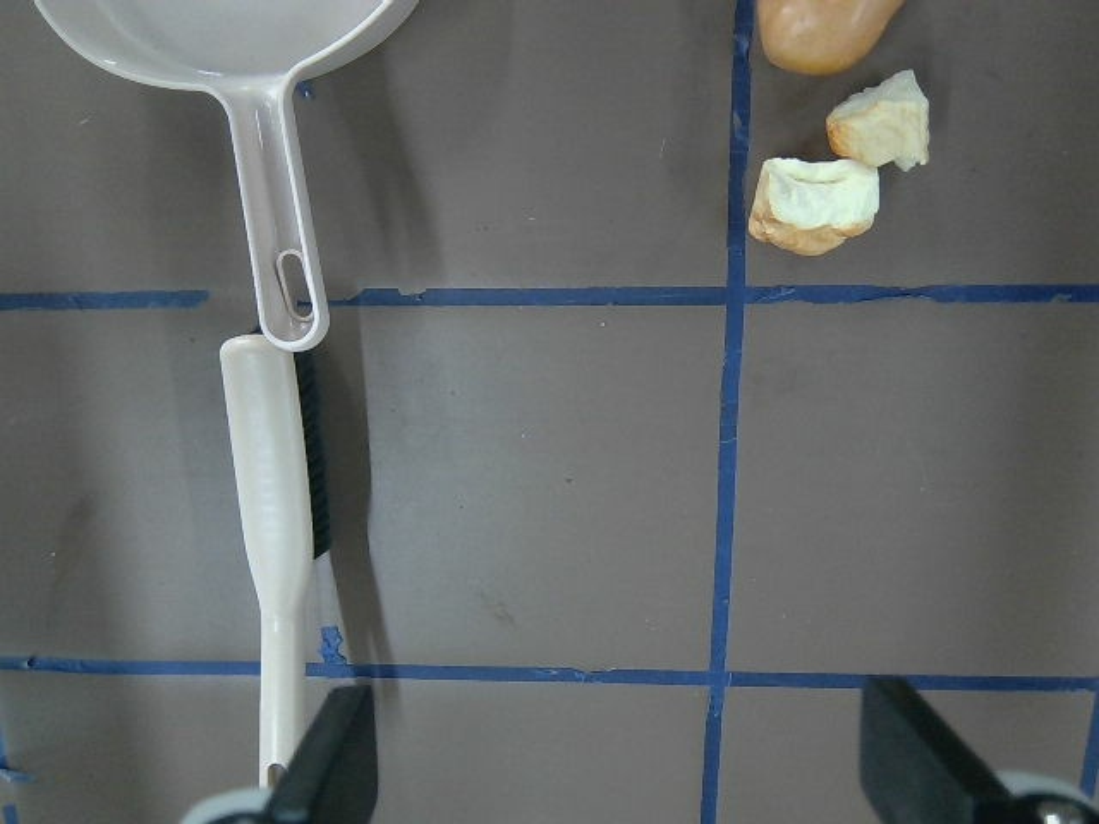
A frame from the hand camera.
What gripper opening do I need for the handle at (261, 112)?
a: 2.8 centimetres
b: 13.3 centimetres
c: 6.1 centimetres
a
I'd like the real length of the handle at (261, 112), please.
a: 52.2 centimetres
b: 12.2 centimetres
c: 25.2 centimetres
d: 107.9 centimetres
b
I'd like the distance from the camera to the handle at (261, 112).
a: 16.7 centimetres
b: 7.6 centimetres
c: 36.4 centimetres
c
